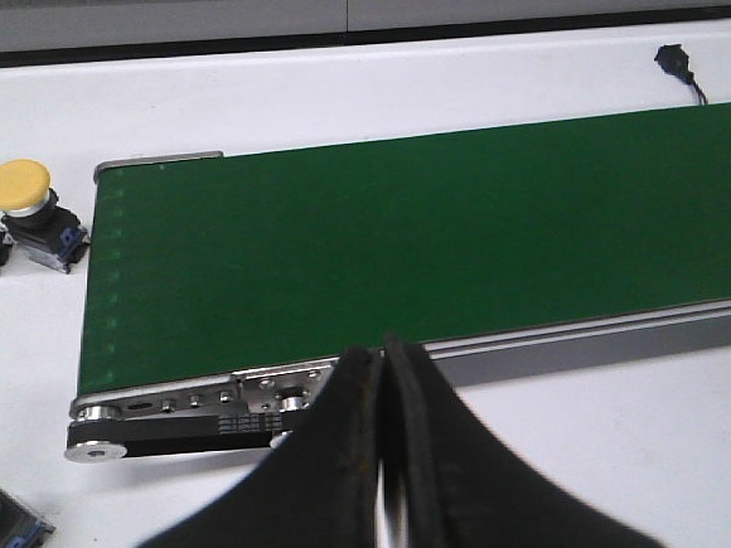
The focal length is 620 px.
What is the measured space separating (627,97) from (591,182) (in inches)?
7.40

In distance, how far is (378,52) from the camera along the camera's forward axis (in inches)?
21.75

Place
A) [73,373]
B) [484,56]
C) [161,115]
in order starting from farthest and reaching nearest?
[484,56] → [161,115] → [73,373]

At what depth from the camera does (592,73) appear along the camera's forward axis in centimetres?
54.5

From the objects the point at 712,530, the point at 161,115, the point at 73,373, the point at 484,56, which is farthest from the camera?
the point at 484,56

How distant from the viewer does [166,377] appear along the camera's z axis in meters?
0.318

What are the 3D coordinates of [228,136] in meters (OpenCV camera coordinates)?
(-0.110, -0.111, 0.496)

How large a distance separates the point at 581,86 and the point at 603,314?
0.907 ft

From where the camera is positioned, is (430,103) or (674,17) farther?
(674,17)

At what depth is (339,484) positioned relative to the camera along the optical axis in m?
0.072

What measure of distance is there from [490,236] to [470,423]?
0.290 meters

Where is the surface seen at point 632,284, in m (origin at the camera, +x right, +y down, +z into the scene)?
(0.152, 0.006, 0.352)

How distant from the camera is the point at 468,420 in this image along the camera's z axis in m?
0.089

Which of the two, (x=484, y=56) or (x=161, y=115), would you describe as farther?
(x=484, y=56)

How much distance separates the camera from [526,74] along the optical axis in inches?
21.34

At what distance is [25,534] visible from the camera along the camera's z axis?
1.055ft

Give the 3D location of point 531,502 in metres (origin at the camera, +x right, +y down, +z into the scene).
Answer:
(0.018, 0.025, 0.068)

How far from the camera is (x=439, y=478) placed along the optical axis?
7.4 centimetres

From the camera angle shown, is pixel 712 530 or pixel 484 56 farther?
pixel 484 56

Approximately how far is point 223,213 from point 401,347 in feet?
0.908

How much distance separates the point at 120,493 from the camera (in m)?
0.357

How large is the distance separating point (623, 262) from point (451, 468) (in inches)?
12.51

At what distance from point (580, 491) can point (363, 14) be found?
1.368ft
